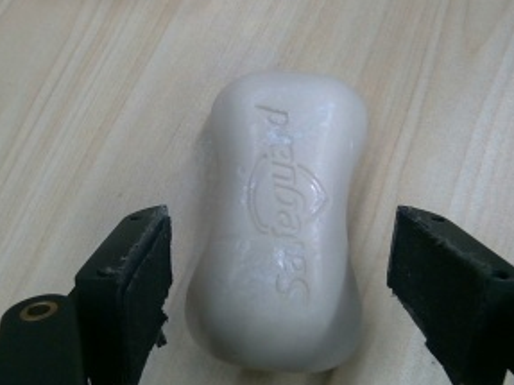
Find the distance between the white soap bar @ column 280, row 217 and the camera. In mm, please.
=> 107
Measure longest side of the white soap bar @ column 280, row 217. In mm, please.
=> 87
